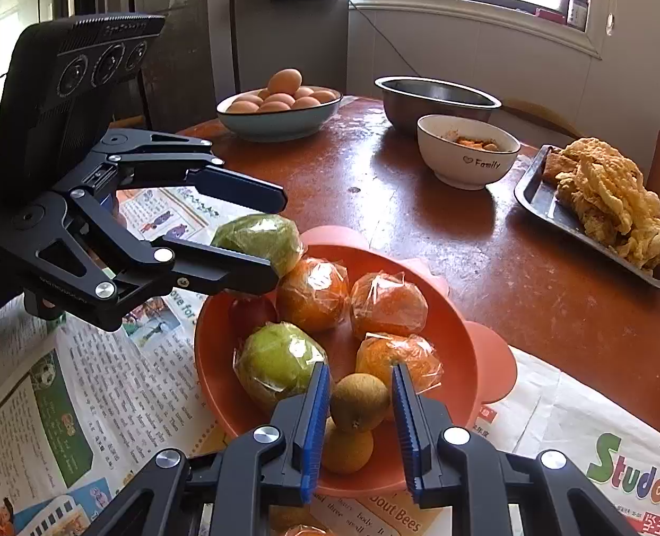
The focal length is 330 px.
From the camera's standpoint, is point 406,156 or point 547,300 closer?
point 547,300

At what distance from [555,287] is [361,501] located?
8.43 inches

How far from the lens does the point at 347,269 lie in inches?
8.23

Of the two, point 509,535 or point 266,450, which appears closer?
point 509,535

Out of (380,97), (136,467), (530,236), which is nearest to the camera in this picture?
(136,467)

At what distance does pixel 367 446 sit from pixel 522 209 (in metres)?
0.293

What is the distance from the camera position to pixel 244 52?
0.741 meters

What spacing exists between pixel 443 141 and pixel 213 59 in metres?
0.715

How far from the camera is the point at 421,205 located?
297mm

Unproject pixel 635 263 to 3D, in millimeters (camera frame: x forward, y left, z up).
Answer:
(213, -297, 13)

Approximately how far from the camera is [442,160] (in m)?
0.299

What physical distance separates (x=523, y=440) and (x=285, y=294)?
0.151 metres

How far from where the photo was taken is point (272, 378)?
128mm

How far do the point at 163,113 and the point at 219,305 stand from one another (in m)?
1.078

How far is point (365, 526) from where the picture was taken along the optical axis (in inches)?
4.31

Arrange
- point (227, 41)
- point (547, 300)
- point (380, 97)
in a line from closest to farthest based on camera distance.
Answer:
point (547, 300) → point (227, 41) → point (380, 97)

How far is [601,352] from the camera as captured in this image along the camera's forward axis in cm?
16.6

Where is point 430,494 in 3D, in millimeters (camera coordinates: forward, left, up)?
(60, -23, -53)

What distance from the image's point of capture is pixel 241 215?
0.913ft

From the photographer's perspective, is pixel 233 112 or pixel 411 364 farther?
pixel 233 112

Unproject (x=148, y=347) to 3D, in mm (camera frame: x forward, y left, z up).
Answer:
(182, 119, -48)

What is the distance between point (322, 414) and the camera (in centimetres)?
9.5

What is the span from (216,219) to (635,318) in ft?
1.257
